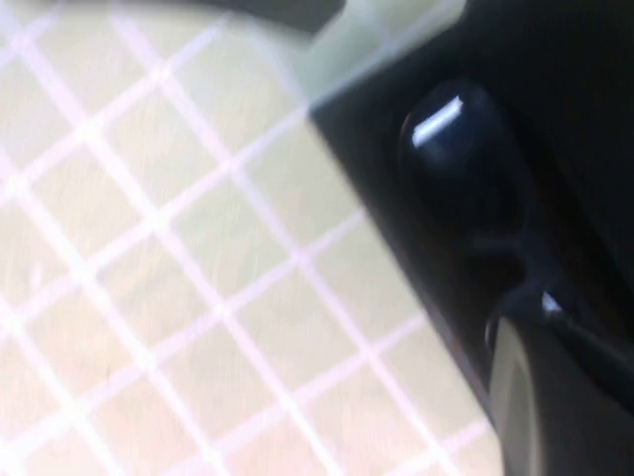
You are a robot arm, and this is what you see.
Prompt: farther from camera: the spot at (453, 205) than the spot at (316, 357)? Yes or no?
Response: no

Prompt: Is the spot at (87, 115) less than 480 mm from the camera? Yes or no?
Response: yes

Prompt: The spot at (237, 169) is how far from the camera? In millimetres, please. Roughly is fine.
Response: 243 mm

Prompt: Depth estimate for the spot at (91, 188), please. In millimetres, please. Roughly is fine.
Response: 252 mm

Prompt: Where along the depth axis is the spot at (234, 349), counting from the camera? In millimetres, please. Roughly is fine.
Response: 248 mm

